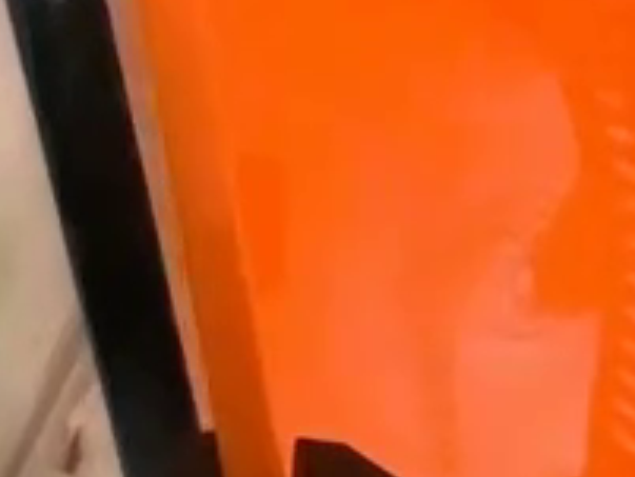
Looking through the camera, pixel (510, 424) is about 224 millimeters away.
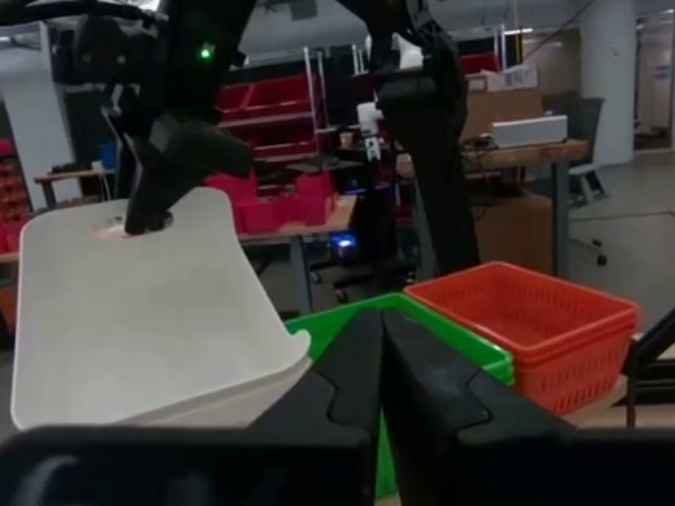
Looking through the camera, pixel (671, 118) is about 5076 millimeters away.
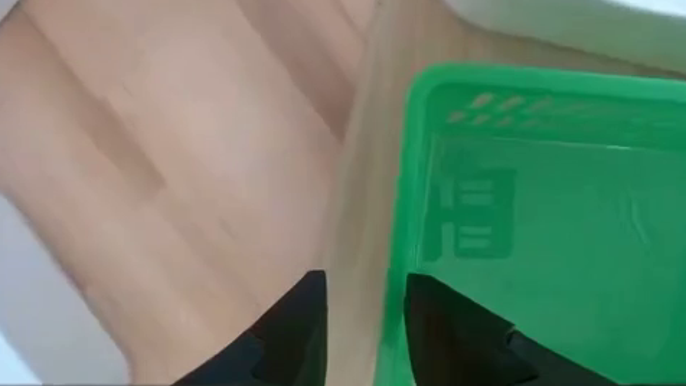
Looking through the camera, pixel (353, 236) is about 165 millimeters away.
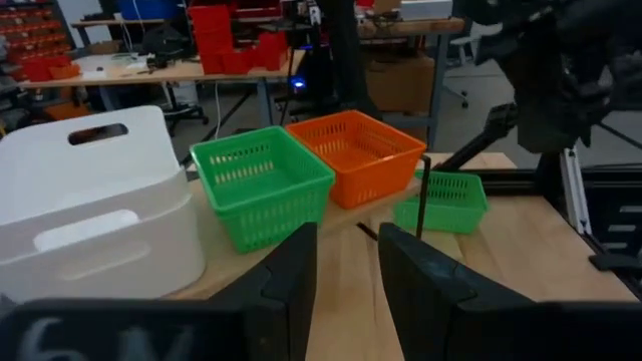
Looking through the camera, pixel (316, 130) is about 450 millimeters away.
